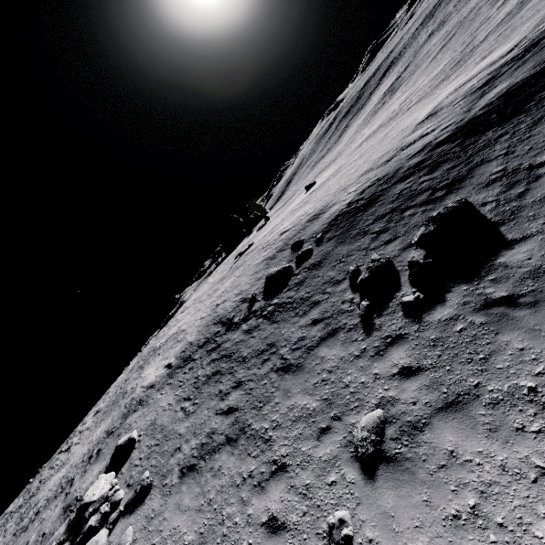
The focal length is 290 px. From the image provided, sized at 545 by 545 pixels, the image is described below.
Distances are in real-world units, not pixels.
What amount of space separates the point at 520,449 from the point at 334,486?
3.23 meters

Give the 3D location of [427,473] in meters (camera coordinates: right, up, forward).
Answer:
(2.58, -3.34, 4.96)

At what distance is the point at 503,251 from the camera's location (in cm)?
720

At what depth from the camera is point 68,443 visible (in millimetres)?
24694

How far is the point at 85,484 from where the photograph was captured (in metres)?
12.7

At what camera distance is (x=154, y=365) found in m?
21.7

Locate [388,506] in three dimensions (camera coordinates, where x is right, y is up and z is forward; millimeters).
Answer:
(1927, -3891, 4975)

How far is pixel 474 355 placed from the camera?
590 cm

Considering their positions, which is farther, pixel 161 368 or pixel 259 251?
pixel 259 251

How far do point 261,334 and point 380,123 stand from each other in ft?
104

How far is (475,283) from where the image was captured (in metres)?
7.09

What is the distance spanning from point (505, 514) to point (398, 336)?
3864 mm

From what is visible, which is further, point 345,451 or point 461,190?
point 461,190

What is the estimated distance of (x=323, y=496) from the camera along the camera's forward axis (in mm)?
5787

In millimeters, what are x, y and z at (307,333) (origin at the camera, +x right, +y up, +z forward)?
(1234, -2127, 10328)

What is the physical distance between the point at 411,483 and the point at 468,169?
10.6 m

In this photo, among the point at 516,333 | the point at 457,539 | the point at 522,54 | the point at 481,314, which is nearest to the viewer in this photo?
the point at 457,539

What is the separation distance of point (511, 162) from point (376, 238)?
4811 millimetres

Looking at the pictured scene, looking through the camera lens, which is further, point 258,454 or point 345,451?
point 258,454

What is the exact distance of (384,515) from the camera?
4.91 meters

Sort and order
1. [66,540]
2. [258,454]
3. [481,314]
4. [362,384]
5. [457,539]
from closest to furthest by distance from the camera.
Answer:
[457,539] < [481,314] < [362,384] < [258,454] < [66,540]

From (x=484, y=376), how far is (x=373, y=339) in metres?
2.80

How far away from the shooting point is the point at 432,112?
60.9ft
